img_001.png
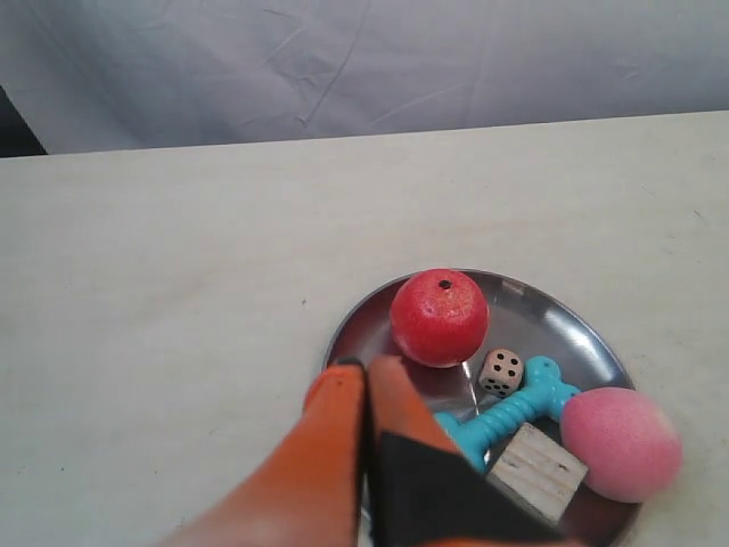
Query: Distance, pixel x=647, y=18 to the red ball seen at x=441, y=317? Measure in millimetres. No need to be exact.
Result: ~643 millimeters
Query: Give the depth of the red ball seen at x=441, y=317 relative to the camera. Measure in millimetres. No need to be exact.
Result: ~443 millimeters
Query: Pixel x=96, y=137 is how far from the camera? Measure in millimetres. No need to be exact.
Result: ~832 millimeters
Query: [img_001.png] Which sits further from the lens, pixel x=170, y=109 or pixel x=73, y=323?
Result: pixel x=170, y=109
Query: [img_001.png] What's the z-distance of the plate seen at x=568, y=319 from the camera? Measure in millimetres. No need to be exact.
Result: ~516 millimeters
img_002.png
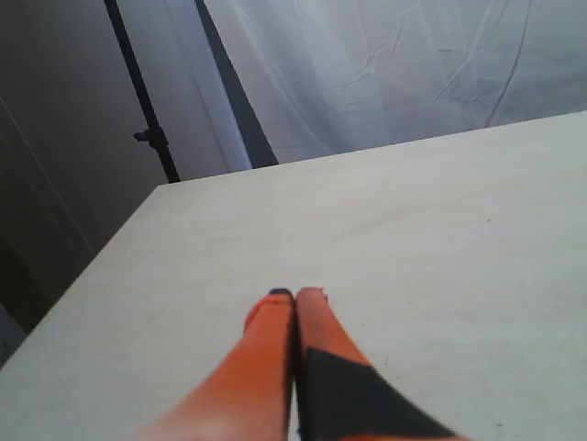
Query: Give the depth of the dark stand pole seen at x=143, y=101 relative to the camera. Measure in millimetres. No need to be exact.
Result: ~858 millimeters
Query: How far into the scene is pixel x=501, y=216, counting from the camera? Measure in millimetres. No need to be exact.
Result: ~471 millimeters
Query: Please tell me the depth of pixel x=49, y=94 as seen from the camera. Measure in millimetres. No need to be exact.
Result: ~1113 millimeters
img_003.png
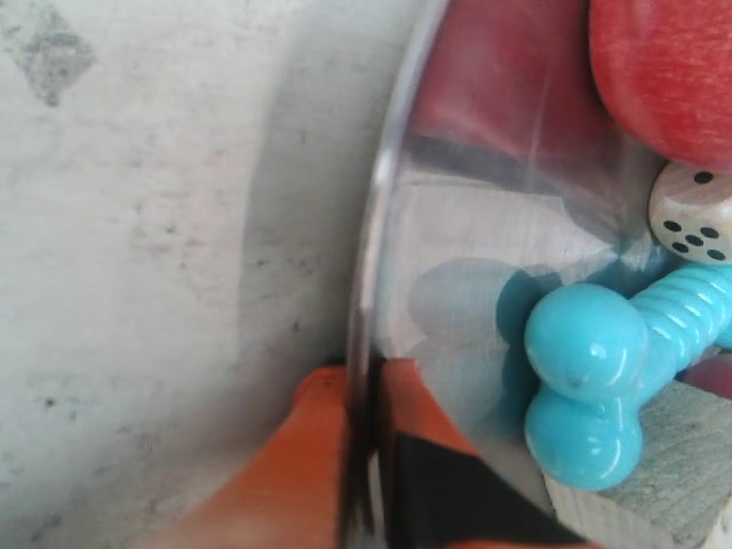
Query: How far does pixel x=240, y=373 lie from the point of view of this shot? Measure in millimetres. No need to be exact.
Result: ~105 millimeters
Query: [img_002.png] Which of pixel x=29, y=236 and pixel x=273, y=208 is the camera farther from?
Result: pixel x=29, y=236
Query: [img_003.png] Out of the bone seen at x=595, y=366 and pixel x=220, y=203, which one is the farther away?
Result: the bone seen at x=595, y=366
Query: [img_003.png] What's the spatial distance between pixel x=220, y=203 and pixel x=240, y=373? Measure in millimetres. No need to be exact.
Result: ~33 millimeters
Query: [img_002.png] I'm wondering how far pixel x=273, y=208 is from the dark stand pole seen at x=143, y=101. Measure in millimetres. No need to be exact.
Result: ~404 millimeters
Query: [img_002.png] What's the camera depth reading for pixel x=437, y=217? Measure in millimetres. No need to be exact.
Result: ~499 millimeters
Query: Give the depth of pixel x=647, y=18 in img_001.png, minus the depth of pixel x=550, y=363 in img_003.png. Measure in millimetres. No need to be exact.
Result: 683 millimeters
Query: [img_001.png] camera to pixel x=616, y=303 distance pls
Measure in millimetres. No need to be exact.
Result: ~561 millimeters
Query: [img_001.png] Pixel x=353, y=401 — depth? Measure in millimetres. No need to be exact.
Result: ~94 millimeters
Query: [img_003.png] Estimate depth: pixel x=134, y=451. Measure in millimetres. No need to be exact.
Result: ~96 millimeters
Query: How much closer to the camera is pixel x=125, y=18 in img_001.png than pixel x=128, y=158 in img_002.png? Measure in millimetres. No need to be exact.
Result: 455 millimeters
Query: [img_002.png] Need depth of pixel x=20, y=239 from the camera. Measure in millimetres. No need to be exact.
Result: ~1286 millimeters
